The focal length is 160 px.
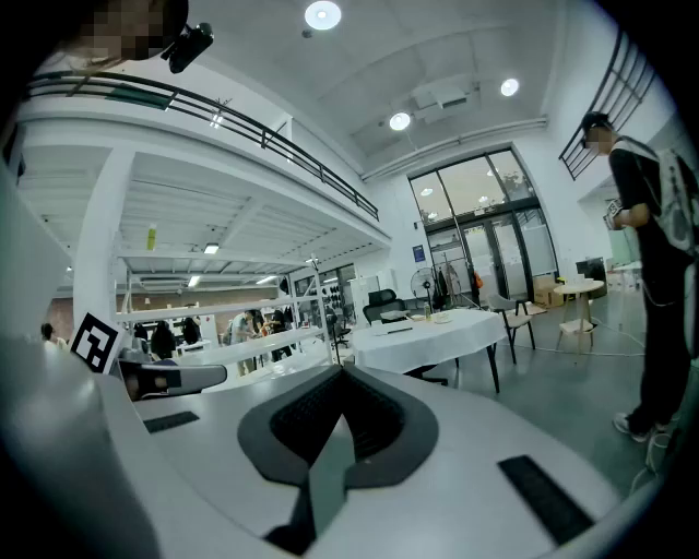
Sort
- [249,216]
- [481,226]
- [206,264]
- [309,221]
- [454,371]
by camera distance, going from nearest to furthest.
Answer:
[206,264] < [454,371] < [249,216] < [309,221] < [481,226]

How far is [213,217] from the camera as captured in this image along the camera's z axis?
2055 mm

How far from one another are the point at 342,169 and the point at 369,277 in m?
3.078

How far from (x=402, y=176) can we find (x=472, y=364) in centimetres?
519.6

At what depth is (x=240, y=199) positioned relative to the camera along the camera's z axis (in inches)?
74.98

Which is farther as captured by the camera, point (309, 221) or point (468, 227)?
point (468, 227)

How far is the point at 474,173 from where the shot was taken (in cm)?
353.4

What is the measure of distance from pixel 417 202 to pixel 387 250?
1.795 metres

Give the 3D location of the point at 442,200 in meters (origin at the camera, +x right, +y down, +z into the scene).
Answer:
(2.848, -2.441, 4.115)

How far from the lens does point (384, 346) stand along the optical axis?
3.227 feet

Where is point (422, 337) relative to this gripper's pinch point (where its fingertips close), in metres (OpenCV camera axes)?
(0.501, 0.295, 0.873)

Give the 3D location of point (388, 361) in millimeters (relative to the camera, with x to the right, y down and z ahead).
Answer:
(271, 492, 968)

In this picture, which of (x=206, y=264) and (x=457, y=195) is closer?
(x=206, y=264)

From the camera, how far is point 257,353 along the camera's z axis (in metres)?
1.192

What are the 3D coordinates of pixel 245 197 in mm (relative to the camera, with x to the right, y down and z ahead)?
(-1356, -1179, 1892)

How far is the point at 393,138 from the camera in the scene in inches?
157.49

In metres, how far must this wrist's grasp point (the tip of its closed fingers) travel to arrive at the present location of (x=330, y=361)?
2.047

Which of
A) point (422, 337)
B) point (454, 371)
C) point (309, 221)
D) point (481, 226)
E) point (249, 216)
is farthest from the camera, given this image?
point (481, 226)

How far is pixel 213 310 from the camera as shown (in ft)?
3.518

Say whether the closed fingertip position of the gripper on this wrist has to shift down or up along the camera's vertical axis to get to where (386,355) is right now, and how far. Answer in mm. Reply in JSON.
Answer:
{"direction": "down", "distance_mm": 397}

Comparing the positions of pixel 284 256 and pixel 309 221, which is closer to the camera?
pixel 309 221

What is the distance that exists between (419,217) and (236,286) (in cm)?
610.1

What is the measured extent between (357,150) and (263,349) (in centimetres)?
582.8

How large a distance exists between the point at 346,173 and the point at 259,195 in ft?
10.786

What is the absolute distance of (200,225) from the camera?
2.092m

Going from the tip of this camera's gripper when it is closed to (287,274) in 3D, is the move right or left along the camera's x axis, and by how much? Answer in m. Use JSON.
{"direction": "left", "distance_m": 0.847}

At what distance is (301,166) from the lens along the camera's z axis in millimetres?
2414
